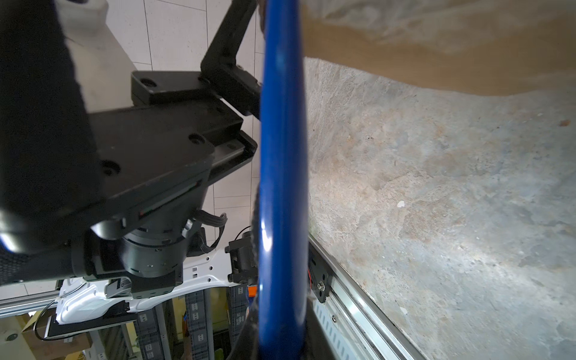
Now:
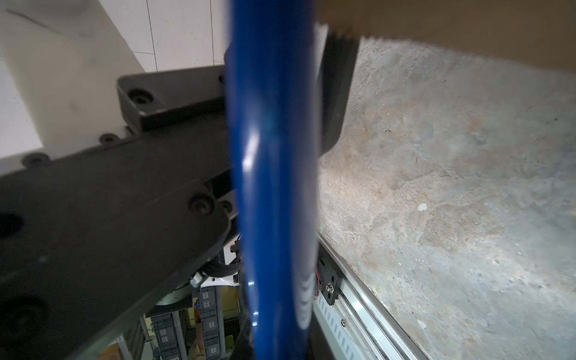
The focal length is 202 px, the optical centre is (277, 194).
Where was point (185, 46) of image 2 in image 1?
[182, 57]
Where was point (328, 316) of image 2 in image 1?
[320, 314]
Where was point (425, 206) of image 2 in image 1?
[403, 203]
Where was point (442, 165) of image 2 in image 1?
[416, 167]
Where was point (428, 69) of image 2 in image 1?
[401, 86]
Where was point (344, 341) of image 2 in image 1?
[335, 337]
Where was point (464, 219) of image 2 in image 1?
[435, 213]
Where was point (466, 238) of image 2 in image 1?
[437, 229]
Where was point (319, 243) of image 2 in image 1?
[311, 244]
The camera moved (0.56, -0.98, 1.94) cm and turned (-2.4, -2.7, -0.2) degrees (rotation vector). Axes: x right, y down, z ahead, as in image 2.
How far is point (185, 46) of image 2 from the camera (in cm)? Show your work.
Same point in image 1: (182, 57)
Lens distortion: small, but non-square pixels can throw off triangulation
Estimated depth ≈ 48.4 cm
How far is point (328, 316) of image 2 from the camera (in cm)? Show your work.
Same point in image 1: (320, 314)
Lens distortion: small, but non-square pixels can throw off triangulation
Estimated depth ≈ 36.2 cm
